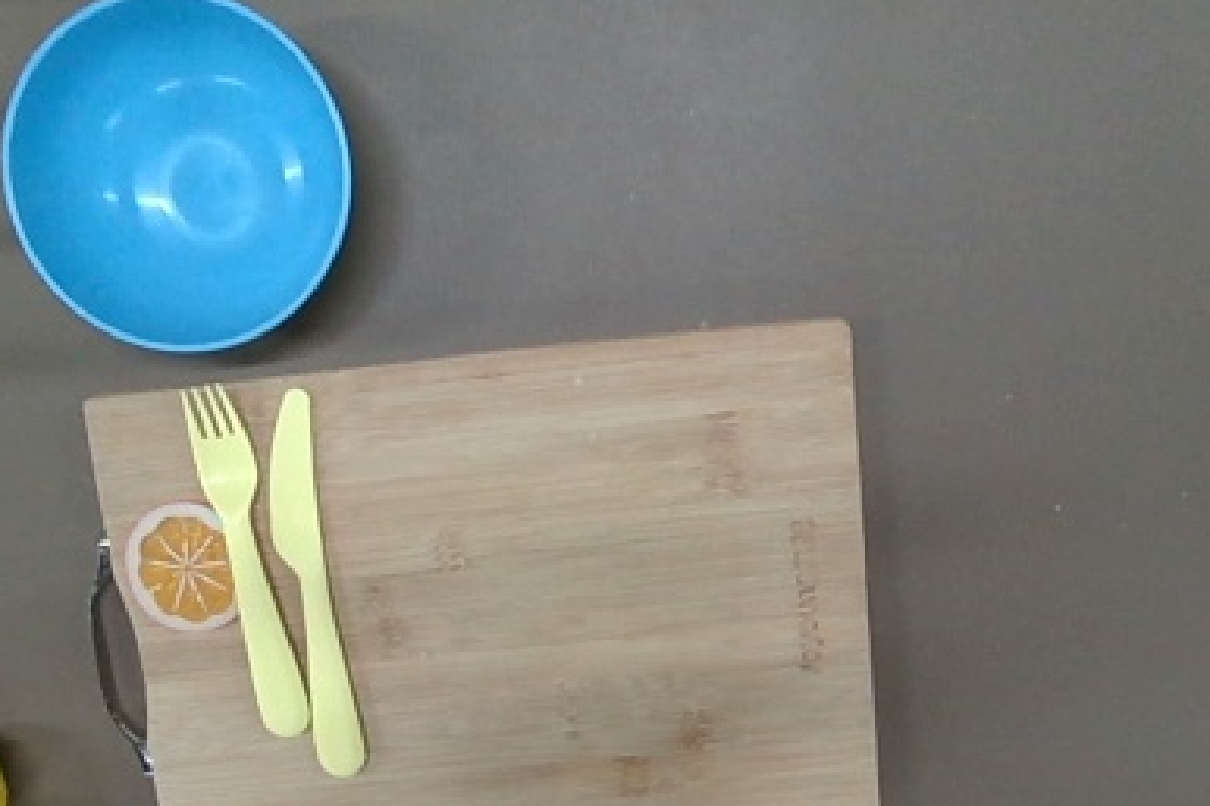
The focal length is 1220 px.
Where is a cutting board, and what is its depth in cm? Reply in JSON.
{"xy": [594, 544], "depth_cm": 53.0}
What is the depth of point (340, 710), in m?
0.54
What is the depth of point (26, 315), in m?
0.53
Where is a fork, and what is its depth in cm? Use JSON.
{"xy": [217, 434], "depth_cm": 52.1}
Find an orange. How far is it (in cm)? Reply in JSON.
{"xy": [177, 556], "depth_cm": 53.3}
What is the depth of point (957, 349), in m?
0.52
